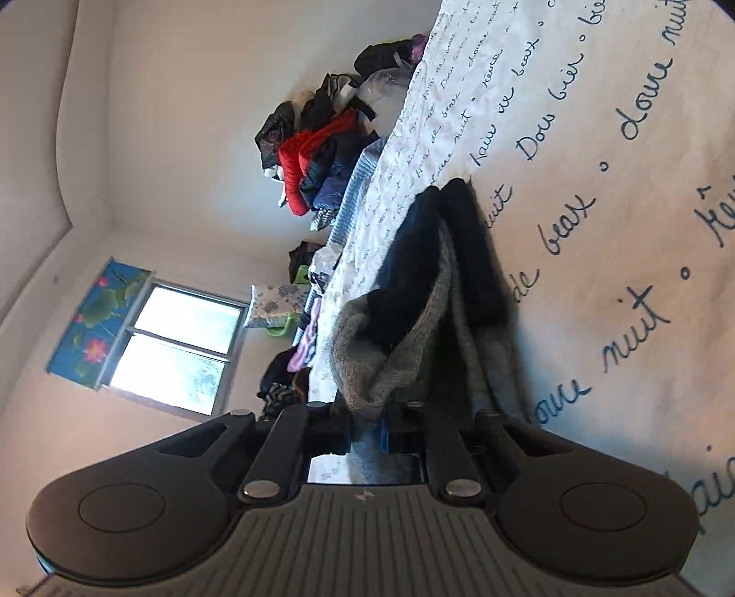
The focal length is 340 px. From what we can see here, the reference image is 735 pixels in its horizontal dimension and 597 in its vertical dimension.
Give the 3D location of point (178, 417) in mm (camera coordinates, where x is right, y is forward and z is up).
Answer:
(-1273, 2036, -760)

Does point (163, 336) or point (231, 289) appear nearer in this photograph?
point (163, 336)

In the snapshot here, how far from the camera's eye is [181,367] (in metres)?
2.31

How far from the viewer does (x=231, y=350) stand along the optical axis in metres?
2.51

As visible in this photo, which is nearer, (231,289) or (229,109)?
(229,109)

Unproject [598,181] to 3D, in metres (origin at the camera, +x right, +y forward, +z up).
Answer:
(0.106, 0.122, 0.057)

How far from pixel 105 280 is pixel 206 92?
5.963 feet

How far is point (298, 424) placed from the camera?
84 millimetres

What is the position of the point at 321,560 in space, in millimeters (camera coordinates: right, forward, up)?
(-6, 39, -37)

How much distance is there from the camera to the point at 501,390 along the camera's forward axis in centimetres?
15.3

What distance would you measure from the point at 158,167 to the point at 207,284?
45.47 inches

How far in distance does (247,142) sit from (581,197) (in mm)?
2675

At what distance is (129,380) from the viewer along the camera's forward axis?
2.06m

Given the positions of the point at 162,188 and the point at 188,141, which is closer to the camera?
the point at 188,141

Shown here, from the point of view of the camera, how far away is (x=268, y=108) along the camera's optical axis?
211.7 centimetres

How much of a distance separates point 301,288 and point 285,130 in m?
1.23

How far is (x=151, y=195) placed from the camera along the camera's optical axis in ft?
8.54

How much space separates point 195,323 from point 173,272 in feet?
1.93

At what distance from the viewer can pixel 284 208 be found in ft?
9.14

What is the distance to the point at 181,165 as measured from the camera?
2.41 meters

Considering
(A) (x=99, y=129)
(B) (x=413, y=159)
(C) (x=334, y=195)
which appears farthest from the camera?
(A) (x=99, y=129)

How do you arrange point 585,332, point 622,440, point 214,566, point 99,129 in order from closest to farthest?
point 214,566 → point 622,440 → point 585,332 → point 99,129

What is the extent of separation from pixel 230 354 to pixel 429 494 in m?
2.66
